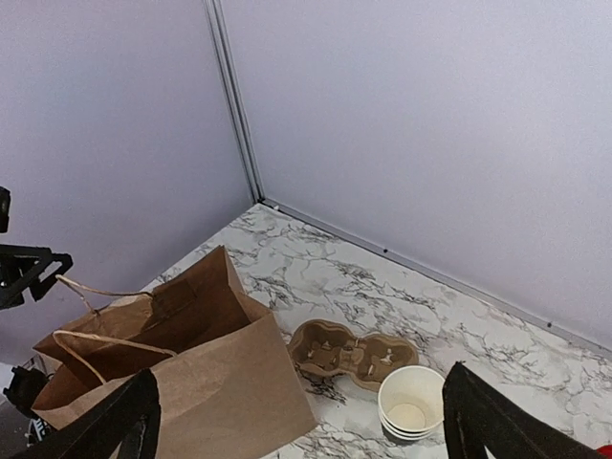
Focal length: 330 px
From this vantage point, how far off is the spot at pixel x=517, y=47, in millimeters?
Somewhere near 336 mm.
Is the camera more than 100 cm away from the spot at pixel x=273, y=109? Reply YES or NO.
NO.
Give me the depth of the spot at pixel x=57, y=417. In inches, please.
I'd say 8.1 in.
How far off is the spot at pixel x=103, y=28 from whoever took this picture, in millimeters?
Around 517 mm.
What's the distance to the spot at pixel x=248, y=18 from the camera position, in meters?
The spot at pixel x=248, y=18 sits about 0.640 m away.
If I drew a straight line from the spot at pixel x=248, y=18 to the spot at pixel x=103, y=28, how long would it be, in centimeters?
Just about 32.1 cm.
